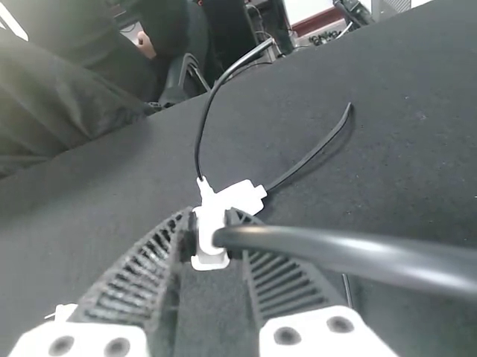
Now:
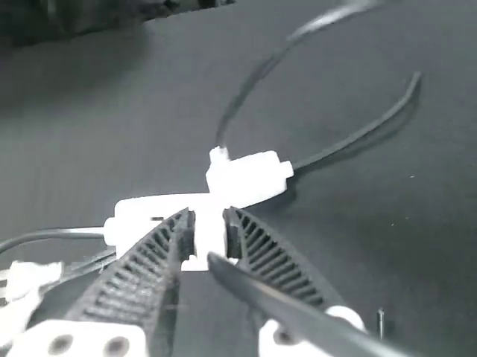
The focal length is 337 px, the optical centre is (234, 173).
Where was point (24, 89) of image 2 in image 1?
[60, 183]
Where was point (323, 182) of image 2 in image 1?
[290, 196]
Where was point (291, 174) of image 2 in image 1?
[265, 195]
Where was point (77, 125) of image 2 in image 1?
[101, 199]
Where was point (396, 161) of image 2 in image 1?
[342, 168]
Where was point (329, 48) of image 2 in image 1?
[282, 104]
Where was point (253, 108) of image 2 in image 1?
[232, 157]
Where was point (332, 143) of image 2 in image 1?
[293, 167]
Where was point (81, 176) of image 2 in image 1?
[106, 235]
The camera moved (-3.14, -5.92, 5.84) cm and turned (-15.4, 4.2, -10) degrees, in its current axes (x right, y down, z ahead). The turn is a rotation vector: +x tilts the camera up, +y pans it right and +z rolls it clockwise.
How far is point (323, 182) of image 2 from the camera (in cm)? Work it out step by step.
Match in image 1: (290, 196)
Lens distortion: small
Corrected for the turn = (290, 196) rotated by (15.4, -4.2, 10) degrees = (269, 112)
Shift in y = 112 - 182 = -70 px
Pixels from centre = 112 - 173 = -61 px
Depth = (focal length · move down - pixels from centre · move ahead) / shift = (337 · (-5.92) - (-61) · 5.84) / (-70) = (-1995.04 - (-356.24)) / (-70) = -1638.8 / (-70) = 23.4 cm
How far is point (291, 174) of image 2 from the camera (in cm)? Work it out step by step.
Match in image 1: (265, 195)
Lens distortion: small
Corrected for the turn = (265, 195) rotated by (15.4, -4.2, 10) degrees = (244, 107)
Shift in y = 107 - 174 = -67 px
Pixels from centre = 107 - 173 = -66 px
Depth = (focal length · move down - pixels from centre · move ahead) / shift = (337 · (-5.92) - (-66) · 5.84) / (-67) = (-1995.04 - (-385.44)) / (-67) = -1609.6 / (-67) = 24.0 cm
